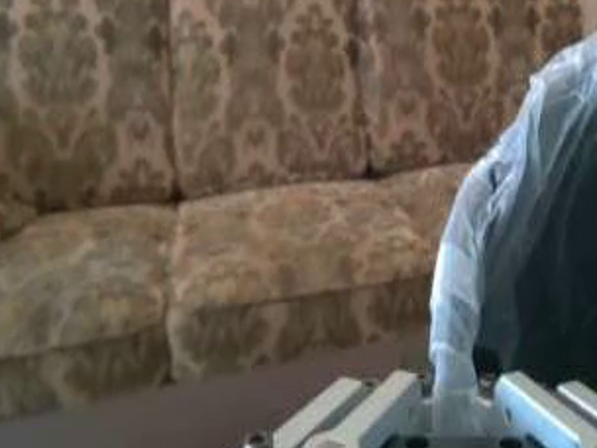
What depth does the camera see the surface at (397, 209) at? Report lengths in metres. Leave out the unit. 1.59
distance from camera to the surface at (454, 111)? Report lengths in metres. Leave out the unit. 1.85
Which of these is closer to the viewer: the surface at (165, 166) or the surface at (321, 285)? surface at (321, 285)
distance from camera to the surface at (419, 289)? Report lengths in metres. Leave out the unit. 1.31
